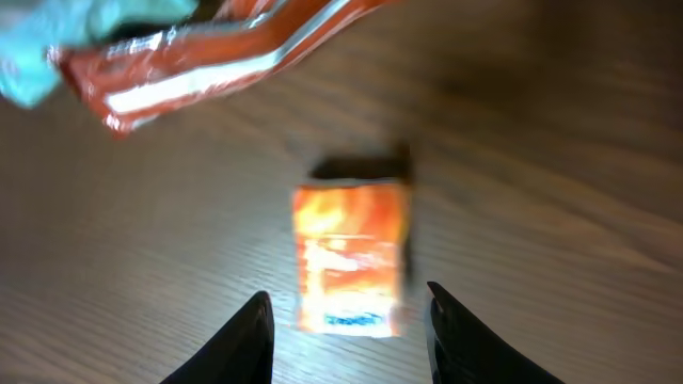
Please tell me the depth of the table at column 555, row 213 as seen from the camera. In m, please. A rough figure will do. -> 0.17 m
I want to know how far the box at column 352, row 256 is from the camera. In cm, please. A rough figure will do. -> 15 cm
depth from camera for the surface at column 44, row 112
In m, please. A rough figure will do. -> 0.20 m
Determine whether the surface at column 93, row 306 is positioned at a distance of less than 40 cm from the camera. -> yes
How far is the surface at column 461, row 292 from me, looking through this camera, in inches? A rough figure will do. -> 7 in
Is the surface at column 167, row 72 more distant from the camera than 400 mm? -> no
